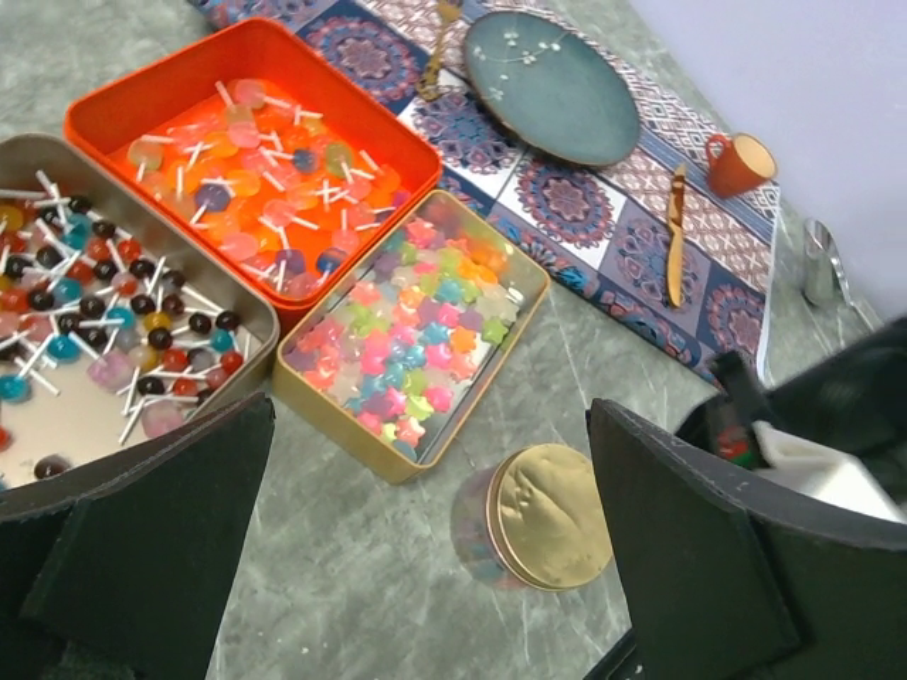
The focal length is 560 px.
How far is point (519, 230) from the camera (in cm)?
47.7
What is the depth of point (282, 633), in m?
0.303
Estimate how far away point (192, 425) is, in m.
0.116
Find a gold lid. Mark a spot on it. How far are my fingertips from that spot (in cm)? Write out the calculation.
Where the fingertips would meet: pixel (429, 409), depth ≈ 14.9 cm
Gold lid: pixel (556, 537), depth ≈ 31.4 cm
Forward = object depth - fingertip depth = 31.4 - 14.9 = 16.5 cm
Right of the fingertips ≈ 6.5 cm
Down from the fingertips ≈ 9.3 cm
Straight-line distance = sqrt(forward^2 + right^2 + down^2) = sqrt(16.5^2 + 6.5^2 + 9.3^2) = 20.0 cm
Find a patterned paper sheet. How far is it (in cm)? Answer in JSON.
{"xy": [590, 225], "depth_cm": 54.1}
